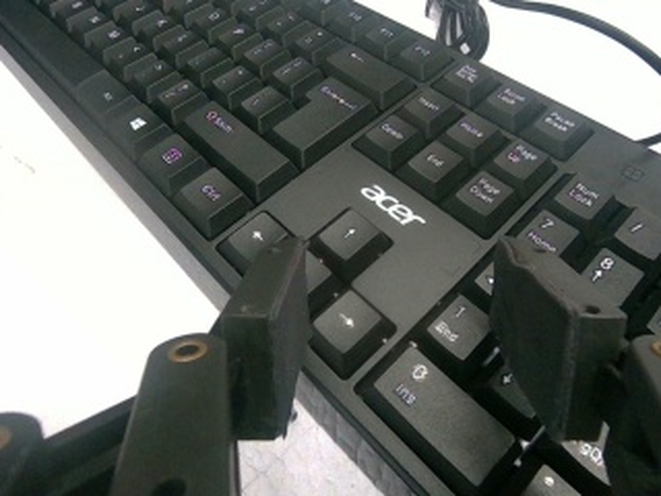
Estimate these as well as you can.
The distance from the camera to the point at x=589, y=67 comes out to 19.5 centimetres.
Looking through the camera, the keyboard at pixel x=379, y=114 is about 16.1 centimetres away.
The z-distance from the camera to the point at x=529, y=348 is 7.9 centimetres.
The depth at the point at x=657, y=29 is 20.9 centimetres.
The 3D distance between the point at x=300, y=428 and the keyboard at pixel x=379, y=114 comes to 10.7 centimetres.
